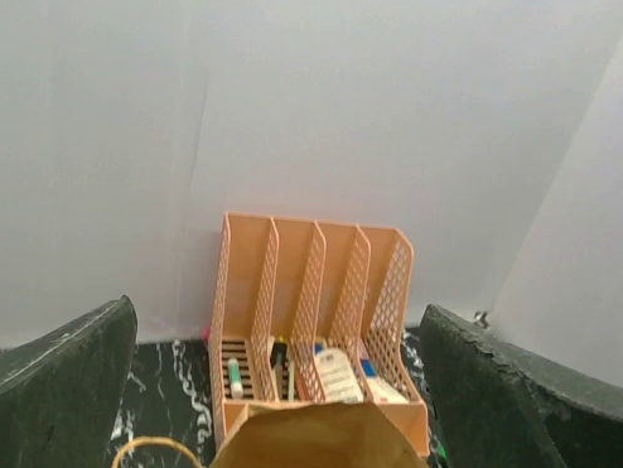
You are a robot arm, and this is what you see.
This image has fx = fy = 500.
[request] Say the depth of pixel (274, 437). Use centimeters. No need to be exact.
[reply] 46cm
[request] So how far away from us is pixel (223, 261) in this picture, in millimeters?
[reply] 807mm
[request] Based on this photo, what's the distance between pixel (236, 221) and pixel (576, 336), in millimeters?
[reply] 734mm
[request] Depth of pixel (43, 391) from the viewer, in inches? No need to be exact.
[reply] 4in
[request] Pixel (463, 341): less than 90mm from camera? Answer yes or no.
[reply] no
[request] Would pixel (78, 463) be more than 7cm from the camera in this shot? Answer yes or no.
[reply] yes
